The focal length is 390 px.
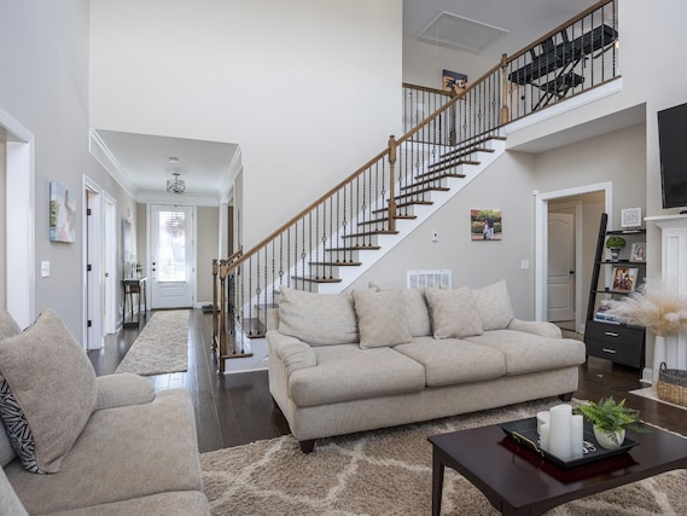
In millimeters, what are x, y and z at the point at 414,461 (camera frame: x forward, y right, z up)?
(2284, 410, -1174)

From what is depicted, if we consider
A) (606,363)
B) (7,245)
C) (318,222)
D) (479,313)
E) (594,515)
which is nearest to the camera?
(594,515)

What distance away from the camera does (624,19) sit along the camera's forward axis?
4000 mm

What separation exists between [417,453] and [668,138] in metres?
3.44

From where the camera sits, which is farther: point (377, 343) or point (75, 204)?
point (75, 204)

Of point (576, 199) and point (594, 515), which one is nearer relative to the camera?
point (594, 515)

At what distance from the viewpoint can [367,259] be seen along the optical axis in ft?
15.6

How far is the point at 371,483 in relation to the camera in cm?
206

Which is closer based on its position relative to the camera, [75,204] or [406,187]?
[75,204]

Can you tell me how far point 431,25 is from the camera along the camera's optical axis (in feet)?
23.3

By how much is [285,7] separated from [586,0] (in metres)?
4.99

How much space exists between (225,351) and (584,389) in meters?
3.41

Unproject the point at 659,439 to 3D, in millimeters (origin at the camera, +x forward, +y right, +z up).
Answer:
(1789, 1411, -809)

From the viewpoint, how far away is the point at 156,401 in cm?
191

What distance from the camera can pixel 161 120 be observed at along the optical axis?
16.1 feet

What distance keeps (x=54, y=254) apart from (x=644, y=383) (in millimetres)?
5516

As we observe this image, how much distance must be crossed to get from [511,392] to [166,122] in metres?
4.84

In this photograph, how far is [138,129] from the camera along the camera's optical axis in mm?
4812

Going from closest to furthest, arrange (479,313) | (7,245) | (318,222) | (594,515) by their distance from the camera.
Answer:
(594,515)
(7,245)
(479,313)
(318,222)

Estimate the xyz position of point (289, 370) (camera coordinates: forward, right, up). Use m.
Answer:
(2.49, -0.35, -0.72)

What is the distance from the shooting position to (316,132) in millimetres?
5707

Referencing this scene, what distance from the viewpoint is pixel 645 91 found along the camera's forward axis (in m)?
3.79

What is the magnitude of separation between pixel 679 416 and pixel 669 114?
2.50m
